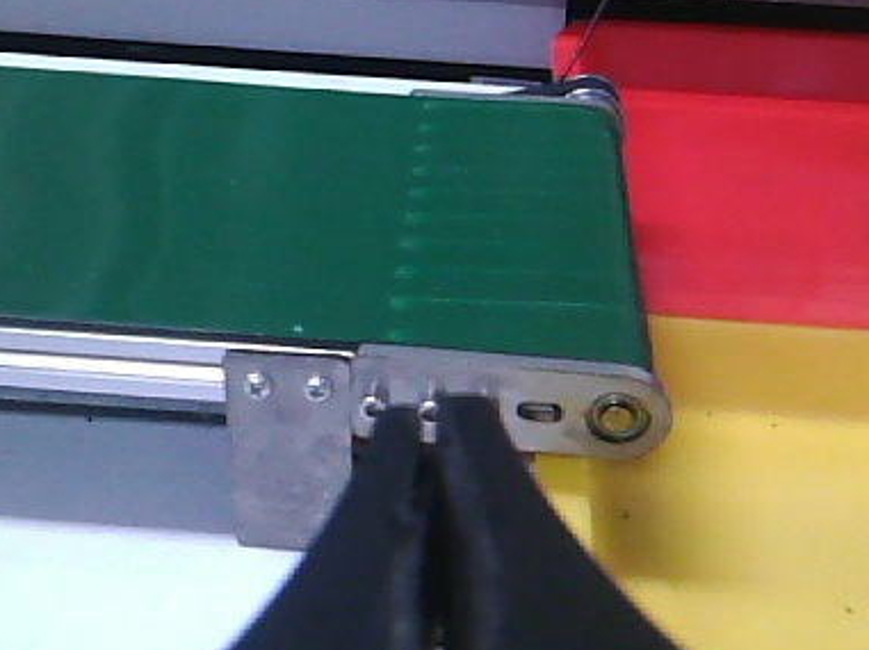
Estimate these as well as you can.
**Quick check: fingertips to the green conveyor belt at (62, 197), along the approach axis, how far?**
roughly 22.6 centimetres

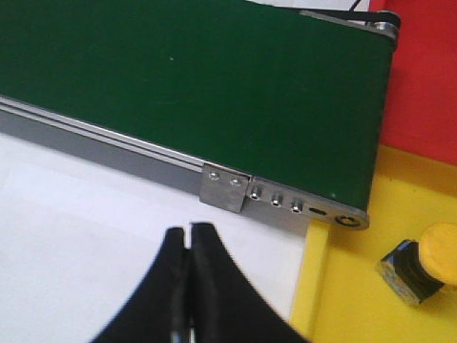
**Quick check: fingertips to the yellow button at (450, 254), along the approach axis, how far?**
roughly 14.6 centimetres

